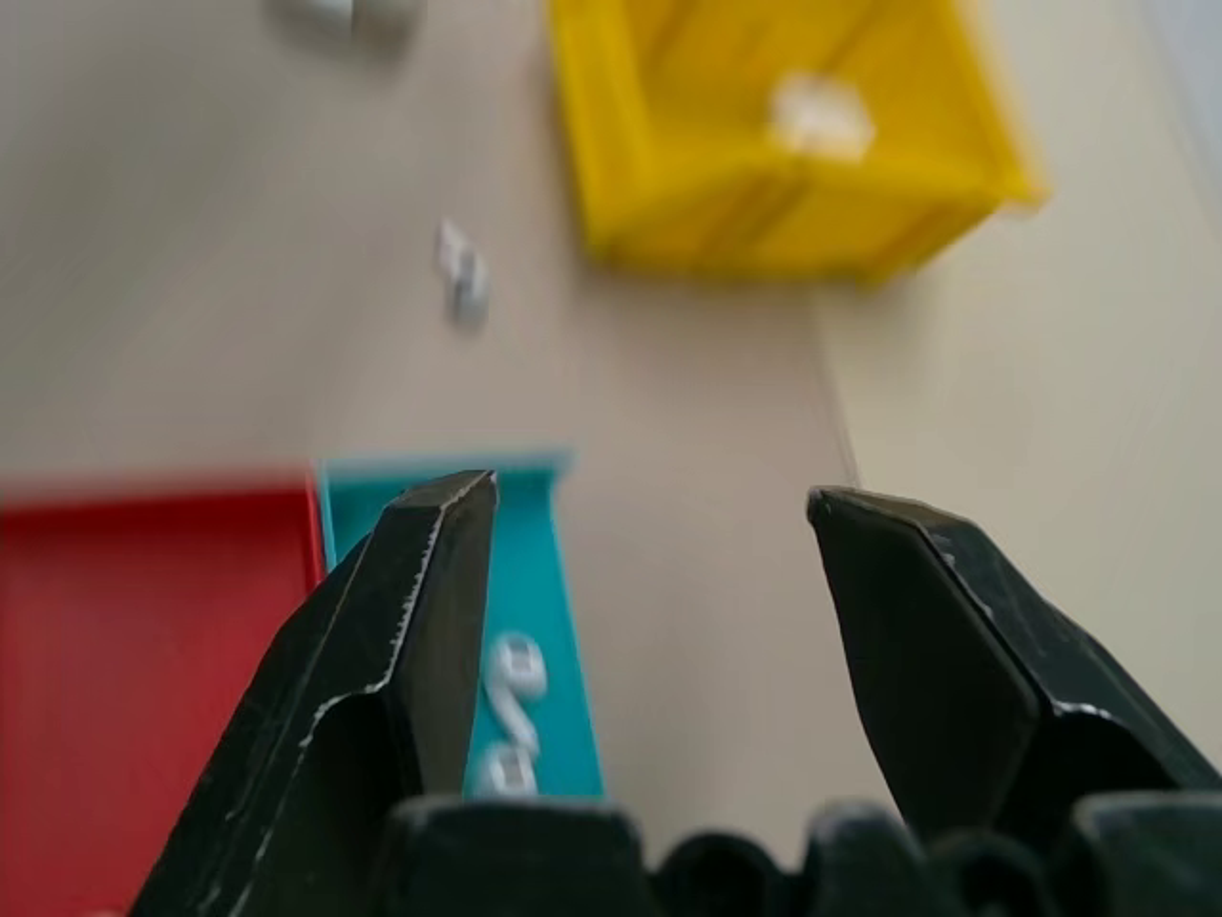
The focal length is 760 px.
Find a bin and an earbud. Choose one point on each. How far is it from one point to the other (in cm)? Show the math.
Bin: pixel (694, 186), depth ≈ 24.1 cm
Earbud: pixel (516, 673), depth ≈ 20.2 cm
Offset across the image ≈ 15.4 cm
Depth offset = 24.1 - 20.2 = 3.9 cm
Distance = √(offset across the image² + depth offset²) = √(15.4² + 3.9²) = 15.9 cm
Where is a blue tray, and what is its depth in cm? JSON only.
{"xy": [541, 619], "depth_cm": 21.2}
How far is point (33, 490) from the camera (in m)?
0.179
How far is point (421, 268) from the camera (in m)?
0.246
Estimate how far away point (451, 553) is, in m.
0.074
